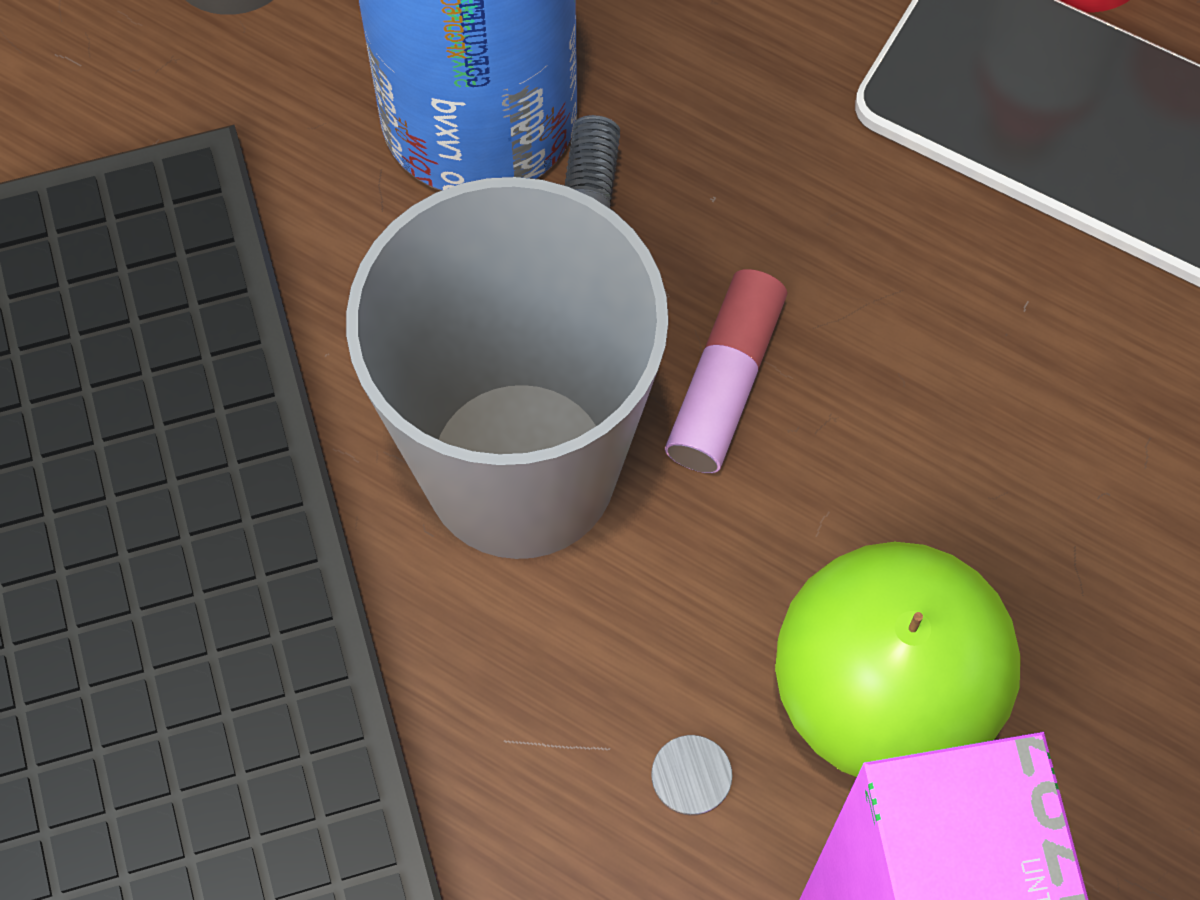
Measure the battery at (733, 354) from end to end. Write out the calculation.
True span ≈ 6.7 cm
Endpoints: (689, 467), (765, 273)
Apparent span = √((765 − 689)² + (467 − 273)²) = 208 px
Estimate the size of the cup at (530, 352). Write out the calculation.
True span ≈ 8.4 cm
Endpoints: (390, 434), (660, 277)
Apparent span = √((660 − 390)² + (434 − 277)²) = 312 px
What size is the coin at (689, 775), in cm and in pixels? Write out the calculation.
True span ≈ 2.4 cm
Endpoints: (651, 775), (731, 775)
Apparent span = 731 − 651 = 80 px
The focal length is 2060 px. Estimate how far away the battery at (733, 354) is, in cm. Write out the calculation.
Depth = focal length × true span ÷ apparent span = 2060 × 6.7 ÷ 208 = 66.4 cm
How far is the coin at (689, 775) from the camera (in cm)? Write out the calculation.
Depth = focal length × true span ÷ apparent span = 2060 × 2.4 ÷ 80 = 61.8 cm
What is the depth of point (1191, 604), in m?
0.628
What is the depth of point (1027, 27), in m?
0.701
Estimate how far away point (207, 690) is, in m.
0.600
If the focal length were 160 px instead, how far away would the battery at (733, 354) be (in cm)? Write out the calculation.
Depth = focal length × true span ÷ apparent span = 160 × 6.7 ÷ 208 = 5.2 cm
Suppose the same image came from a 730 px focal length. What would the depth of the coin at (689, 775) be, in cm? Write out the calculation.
Depth = focal length × true span ÷ apparent span = 730 × 2.4 ÷ 80 = 21.9 cm
